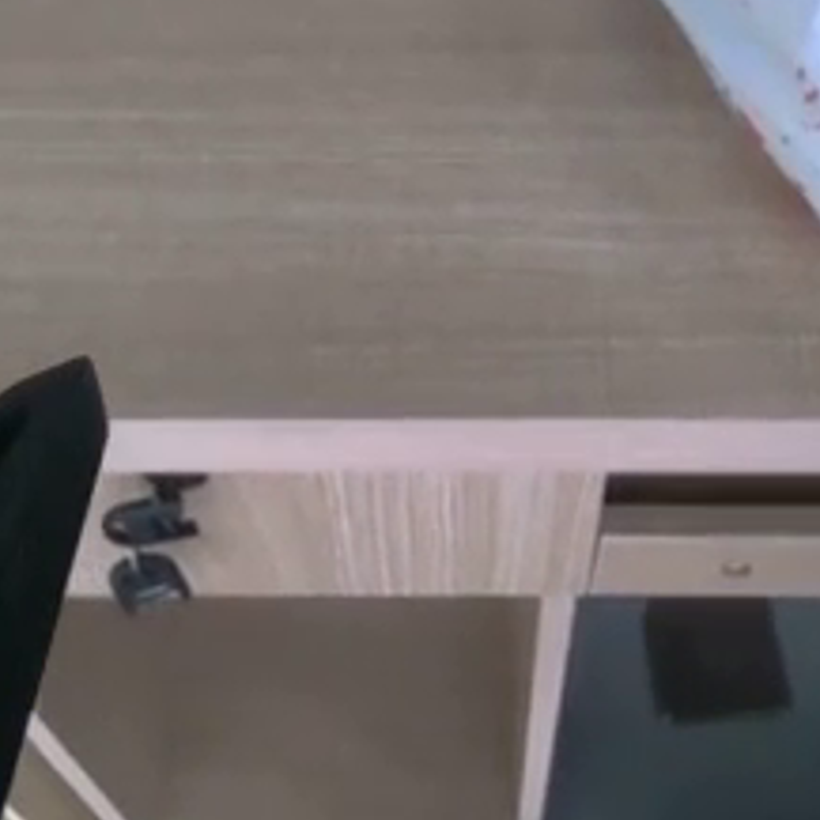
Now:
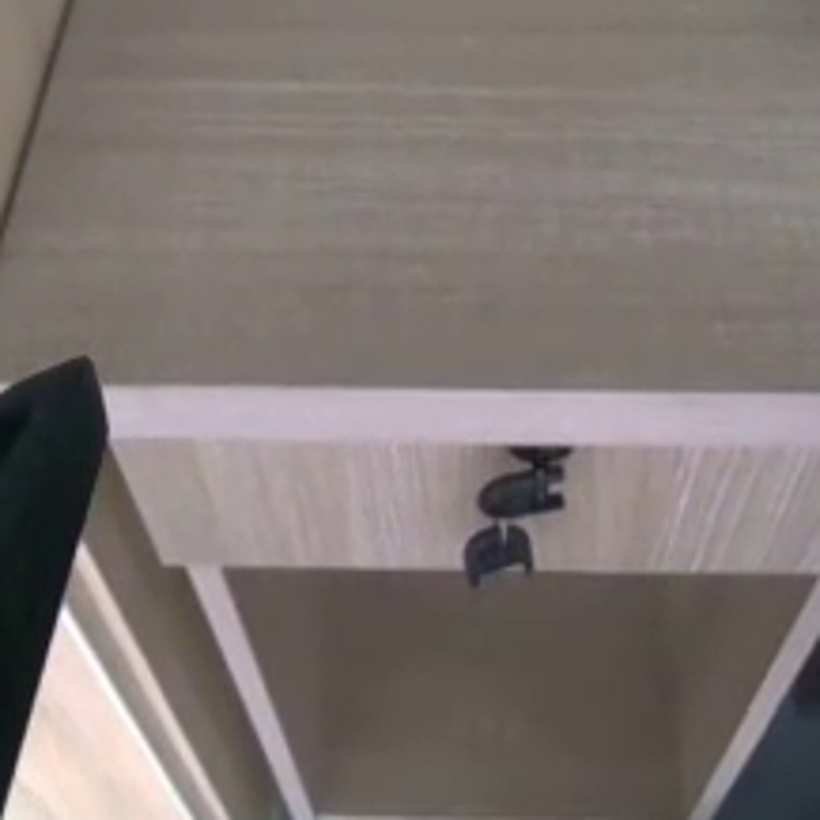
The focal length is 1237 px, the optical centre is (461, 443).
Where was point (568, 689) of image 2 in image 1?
[407, 706]
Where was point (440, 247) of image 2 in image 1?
[53, 274]
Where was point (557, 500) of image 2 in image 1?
[191, 527]
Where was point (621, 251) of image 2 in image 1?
[236, 274]
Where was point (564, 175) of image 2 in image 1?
[195, 199]
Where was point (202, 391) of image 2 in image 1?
out of view
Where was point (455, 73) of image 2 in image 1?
[105, 98]
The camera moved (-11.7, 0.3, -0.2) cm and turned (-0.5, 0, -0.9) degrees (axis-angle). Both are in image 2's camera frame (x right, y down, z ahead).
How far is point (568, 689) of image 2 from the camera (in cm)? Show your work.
Match in image 1: (407, 706)
Lens distortion: small
Without the rotation = (407, 706) rotated by (0.5, 0, 0.9) degrees = (403, 694)
Parallax in x = 403 - 568 = -165 px
Pixels from centre = 403 - 461 = -58 px
Depth = (focal length · move right - pixels from centre · move ahead) / parallax = (1237 · (-11.7) - (-58) · (-0.2)) / (-165) = (-14472.9 - 11.6) / (-165) = -14484.5 / (-165) = 87.8 cm
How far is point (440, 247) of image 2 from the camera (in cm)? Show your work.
Match in image 1: (53, 274)
Lens distortion: small
Without the rotation = (53, 274) rotated by (0.5, 0, 0.9) degrees = (55, 257)
Parallax in x = 55 - 440 = -385 px
Pixels from centre = 55 - 461 = -406 px
Depth = (focal length · move right - pixels from centre · move ahead) / parallax = (1237 · (-11.7) - (-406) · (-0.2)) / (-385) = (-14472.9 - 81.2) / (-385) = -14554.1 / (-385) = 37.8 cm
